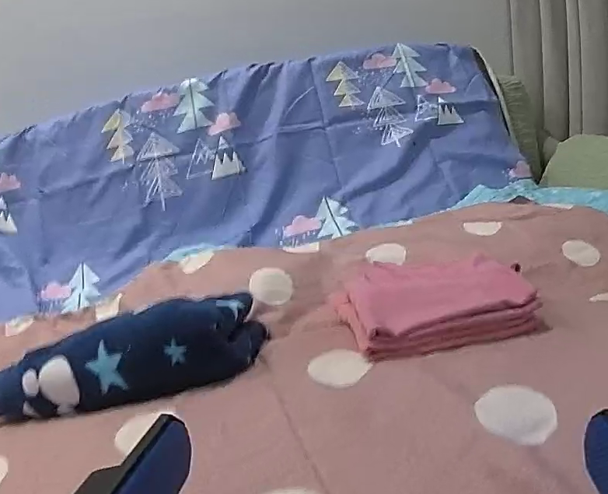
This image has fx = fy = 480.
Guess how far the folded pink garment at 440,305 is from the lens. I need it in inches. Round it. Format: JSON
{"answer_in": 20}
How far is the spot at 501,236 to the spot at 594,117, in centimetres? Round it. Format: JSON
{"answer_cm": 77}
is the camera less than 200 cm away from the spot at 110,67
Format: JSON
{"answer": true}
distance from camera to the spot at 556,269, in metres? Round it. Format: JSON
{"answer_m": 0.68}
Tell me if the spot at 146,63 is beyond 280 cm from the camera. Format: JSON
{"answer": false}
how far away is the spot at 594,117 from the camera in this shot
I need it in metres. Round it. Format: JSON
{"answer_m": 1.21}
